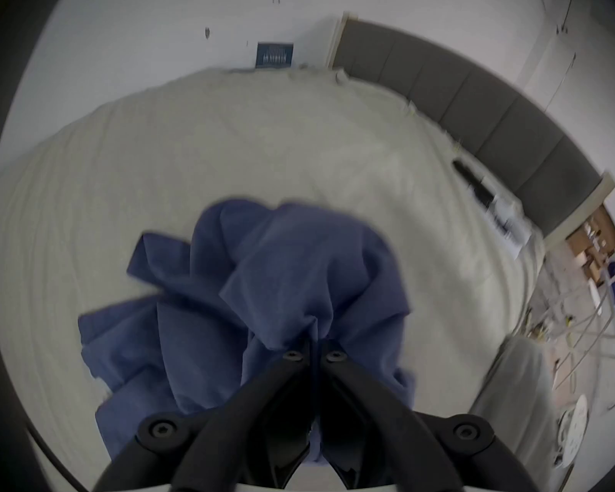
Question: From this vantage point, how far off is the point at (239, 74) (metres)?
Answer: 0.562 m.

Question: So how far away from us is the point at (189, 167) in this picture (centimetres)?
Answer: 28.3 cm.

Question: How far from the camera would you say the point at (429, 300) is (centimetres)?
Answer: 24.9 cm.

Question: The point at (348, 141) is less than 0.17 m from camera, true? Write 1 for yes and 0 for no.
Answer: 0

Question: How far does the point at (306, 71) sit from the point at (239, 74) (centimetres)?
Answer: 26.1 cm.

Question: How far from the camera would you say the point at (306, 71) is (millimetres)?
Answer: 662 mm.

